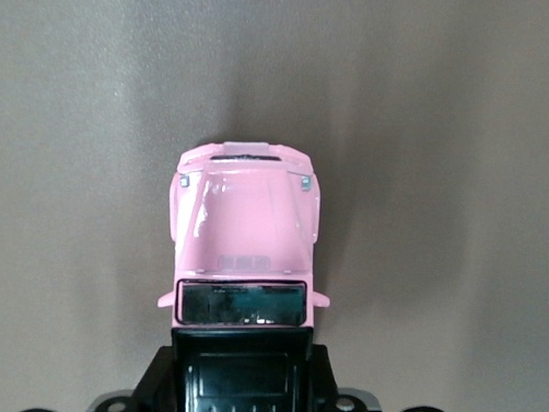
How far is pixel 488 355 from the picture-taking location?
192 millimetres

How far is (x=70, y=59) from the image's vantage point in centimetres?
14.5

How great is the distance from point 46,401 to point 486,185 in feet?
0.671

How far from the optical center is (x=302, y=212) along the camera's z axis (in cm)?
13.5

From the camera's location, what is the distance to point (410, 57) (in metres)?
0.154

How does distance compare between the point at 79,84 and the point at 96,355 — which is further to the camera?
the point at 96,355

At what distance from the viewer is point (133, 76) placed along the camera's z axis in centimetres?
14.8

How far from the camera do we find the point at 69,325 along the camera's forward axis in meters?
0.171

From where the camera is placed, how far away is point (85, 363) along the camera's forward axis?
17.6 cm

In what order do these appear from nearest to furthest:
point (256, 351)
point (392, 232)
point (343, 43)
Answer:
1. point (256, 351)
2. point (343, 43)
3. point (392, 232)

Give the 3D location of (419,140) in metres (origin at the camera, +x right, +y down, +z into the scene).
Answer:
(0.055, -0.025, 0.163)

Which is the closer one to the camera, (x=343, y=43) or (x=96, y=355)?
(x=343, y=43)

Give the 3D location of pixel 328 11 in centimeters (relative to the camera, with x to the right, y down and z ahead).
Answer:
(1.9, -6.8, 14.8)

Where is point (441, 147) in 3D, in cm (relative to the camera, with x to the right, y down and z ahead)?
(6.4, -2.3, 16.4)

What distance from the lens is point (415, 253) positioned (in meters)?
0.175

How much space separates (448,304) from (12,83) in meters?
0.190

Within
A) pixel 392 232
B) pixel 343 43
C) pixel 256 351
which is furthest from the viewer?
pixel 392 232

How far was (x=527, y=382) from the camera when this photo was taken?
19.7cm

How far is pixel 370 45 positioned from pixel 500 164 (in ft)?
0.231

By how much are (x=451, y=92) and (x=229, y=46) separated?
8.4cm

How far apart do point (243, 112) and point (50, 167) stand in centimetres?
7.3

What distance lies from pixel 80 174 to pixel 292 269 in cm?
8.6
